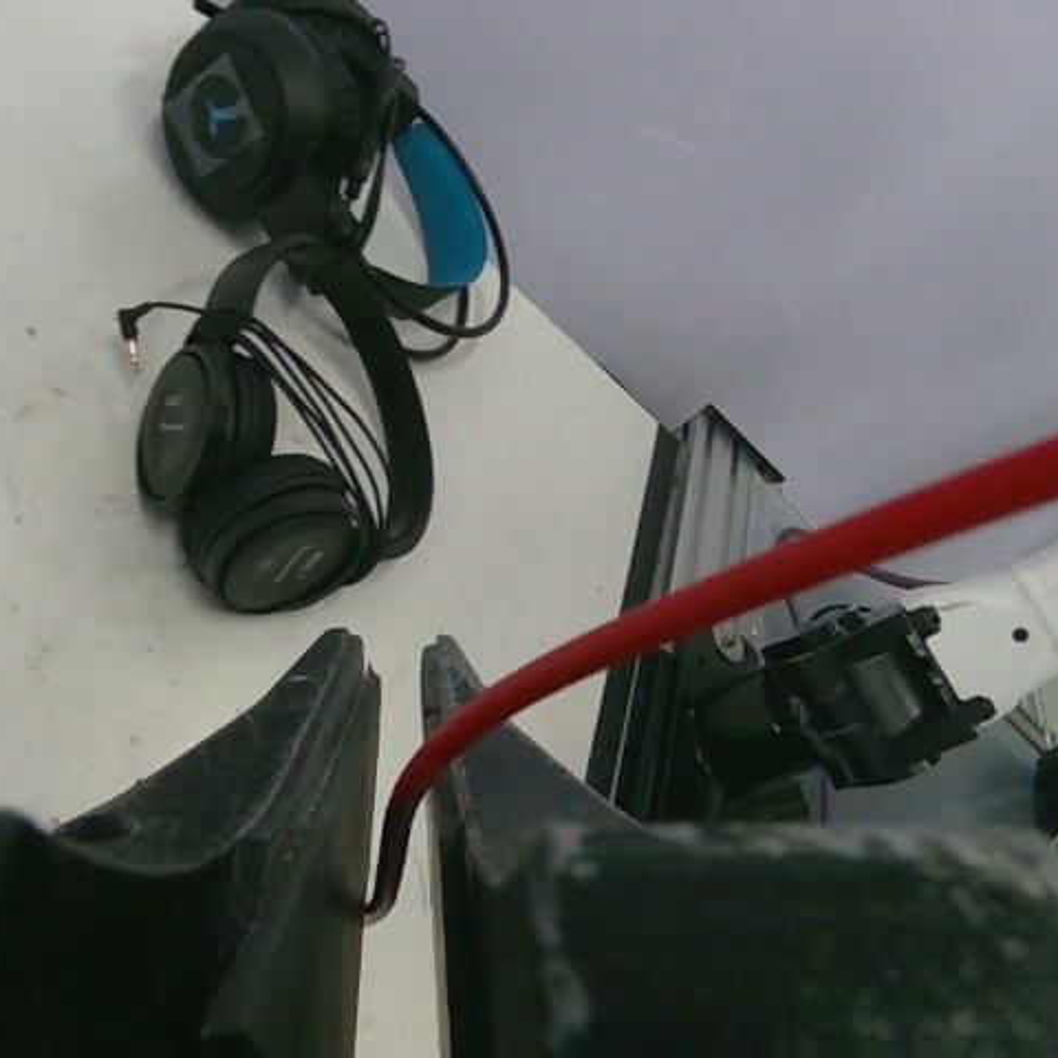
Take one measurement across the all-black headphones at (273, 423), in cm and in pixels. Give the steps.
Physical size ~ 13.5 cm
Edges: (211, 291), (349, 582)
Size in the image = sqrt((349 - 211)**2 + (582 - 291)**2) = 322 px
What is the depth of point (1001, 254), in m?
0.624
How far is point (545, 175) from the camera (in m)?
0.679
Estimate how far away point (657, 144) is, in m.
0.643
